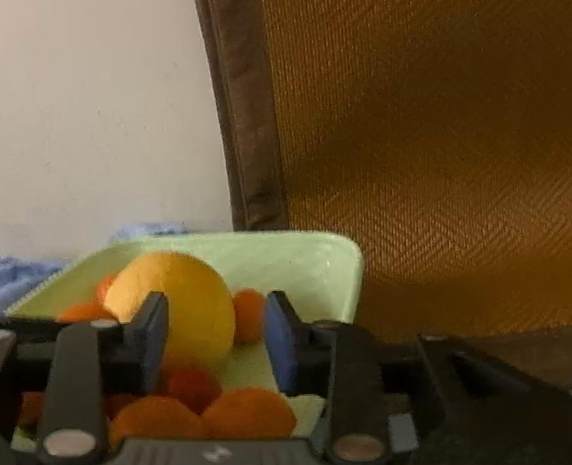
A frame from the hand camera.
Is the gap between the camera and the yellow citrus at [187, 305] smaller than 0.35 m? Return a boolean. true
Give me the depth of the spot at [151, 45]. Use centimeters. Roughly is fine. around 30 cm
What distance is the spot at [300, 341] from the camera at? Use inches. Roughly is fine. around 4 in
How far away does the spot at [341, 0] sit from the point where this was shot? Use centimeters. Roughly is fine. around 25 cm
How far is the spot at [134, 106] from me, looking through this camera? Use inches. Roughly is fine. around 12 in
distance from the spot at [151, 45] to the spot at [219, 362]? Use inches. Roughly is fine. around 8 in
